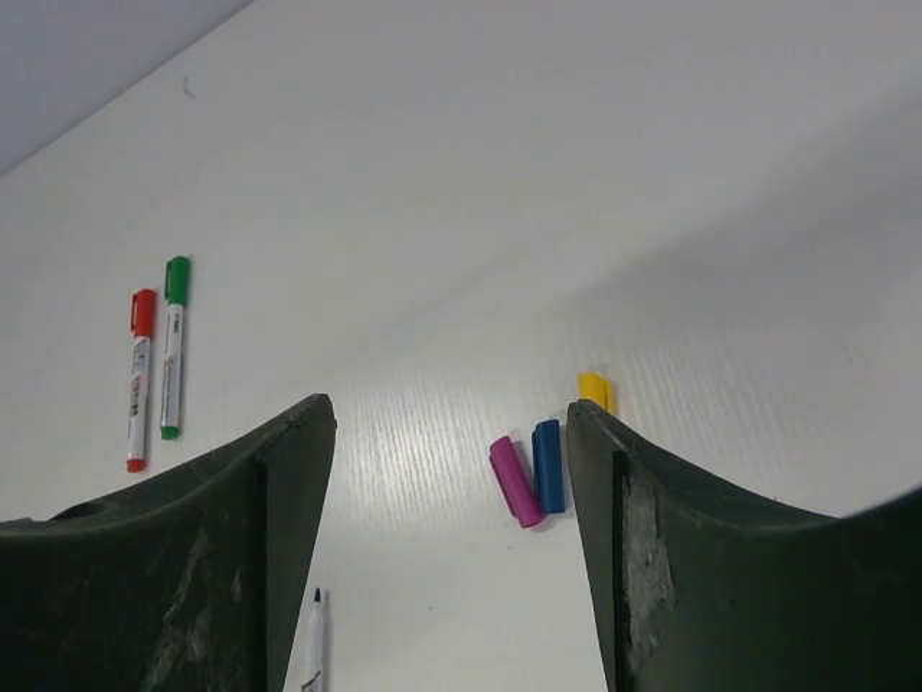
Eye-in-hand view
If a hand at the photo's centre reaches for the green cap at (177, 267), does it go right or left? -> left
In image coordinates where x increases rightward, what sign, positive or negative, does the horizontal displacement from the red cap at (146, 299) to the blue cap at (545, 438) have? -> positive
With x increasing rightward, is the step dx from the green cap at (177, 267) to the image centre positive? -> yes
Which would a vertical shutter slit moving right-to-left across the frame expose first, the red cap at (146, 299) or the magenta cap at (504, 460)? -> the magenta cap
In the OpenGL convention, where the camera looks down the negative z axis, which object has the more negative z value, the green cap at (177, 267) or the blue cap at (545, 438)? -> the green cap
